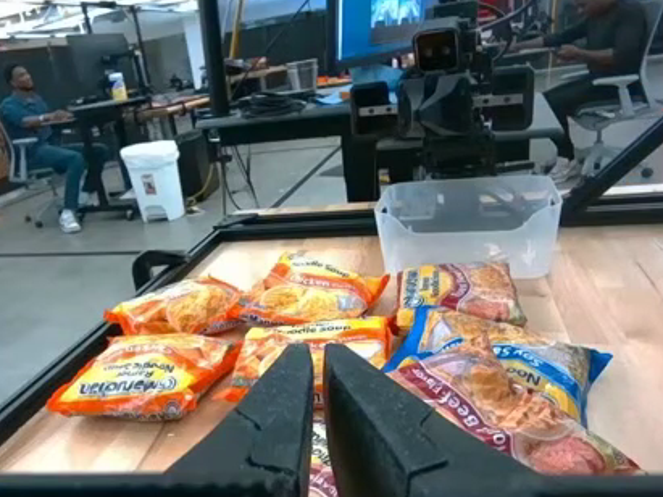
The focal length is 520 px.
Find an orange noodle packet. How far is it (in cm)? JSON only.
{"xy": [191, 309], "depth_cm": 53.3}
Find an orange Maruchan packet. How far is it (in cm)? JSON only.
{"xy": [144, 381], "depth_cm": 41.9}
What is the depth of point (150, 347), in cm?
46.1
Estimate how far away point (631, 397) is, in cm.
36.6
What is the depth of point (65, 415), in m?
0.43
